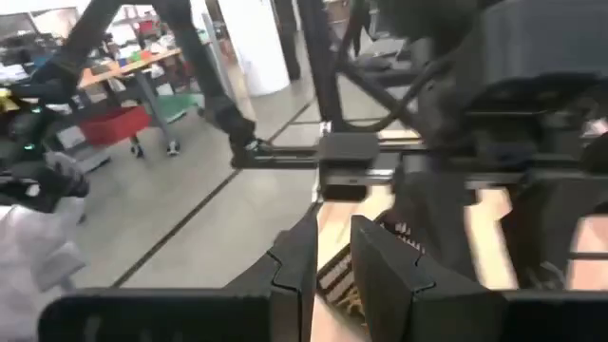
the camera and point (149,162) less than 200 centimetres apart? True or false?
False
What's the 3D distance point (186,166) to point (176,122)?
About 155.2 centimetres
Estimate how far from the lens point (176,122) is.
About 410.7 centimetres
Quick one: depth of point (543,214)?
About 14.5 centimetres
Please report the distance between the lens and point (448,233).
About 14.7 centimetres
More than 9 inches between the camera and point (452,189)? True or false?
False
